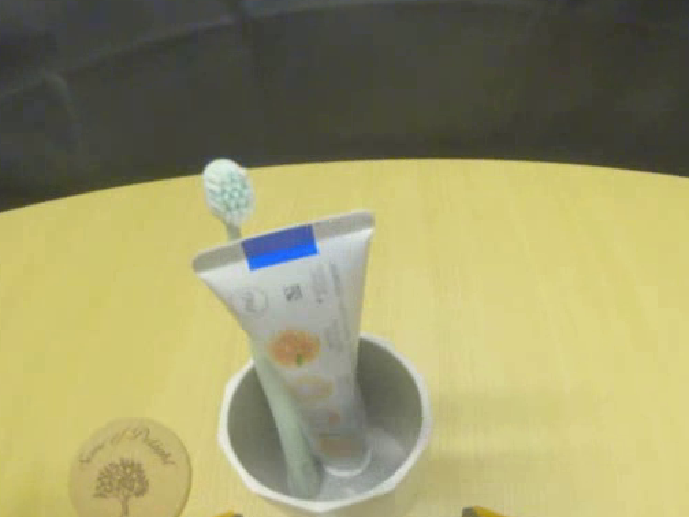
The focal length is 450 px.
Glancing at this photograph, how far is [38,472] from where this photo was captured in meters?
0.192

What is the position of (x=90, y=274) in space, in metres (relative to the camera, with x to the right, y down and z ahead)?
(-0.214, 0.006, 0.329)

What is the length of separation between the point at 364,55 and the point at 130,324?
1.163 feet

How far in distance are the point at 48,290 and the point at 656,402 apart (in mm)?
464

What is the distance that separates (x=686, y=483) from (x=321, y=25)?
0.510 m

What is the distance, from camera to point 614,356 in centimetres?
22.4

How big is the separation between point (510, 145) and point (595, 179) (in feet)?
0.362

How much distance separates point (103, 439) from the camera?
0.685 feet

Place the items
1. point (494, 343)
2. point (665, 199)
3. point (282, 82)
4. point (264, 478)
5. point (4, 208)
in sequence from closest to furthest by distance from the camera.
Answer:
point (264, 478) → point (494, 343) → point (665, 199) → point (282, 82) → point (4, 208)

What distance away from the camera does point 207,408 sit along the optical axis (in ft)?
0.737

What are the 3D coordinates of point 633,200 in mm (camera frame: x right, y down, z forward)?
(267, -74, 346)

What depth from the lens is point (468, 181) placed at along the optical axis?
379 mm

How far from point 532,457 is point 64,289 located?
14.56 inches

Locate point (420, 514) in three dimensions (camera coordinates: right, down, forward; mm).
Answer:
(35, 133, 169)

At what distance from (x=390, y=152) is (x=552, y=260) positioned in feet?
0.816

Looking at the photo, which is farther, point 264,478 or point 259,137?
point 259,137

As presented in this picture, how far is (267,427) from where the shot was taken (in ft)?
0.509

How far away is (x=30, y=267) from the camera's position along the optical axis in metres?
0.353

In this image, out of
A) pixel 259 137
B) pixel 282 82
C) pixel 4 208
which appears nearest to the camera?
pixel 282 82

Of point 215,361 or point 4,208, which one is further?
point 4,208

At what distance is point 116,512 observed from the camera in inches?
6.82

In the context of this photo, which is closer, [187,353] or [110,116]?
[187,353]

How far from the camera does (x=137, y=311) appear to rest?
28.9 cm
